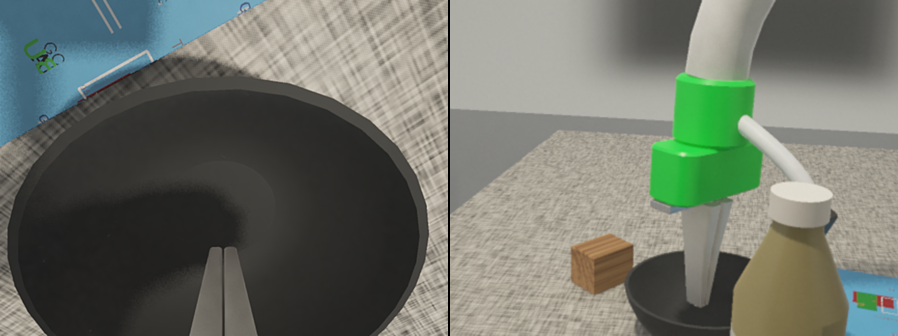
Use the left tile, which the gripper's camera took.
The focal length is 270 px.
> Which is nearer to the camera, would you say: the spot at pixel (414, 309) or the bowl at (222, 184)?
The bowl at (222, 184).
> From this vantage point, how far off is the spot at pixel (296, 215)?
133 mm.
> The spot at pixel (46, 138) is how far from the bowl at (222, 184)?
80 mm.
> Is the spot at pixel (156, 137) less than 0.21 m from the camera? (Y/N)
Y.
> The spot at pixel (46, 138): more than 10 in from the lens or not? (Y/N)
N.
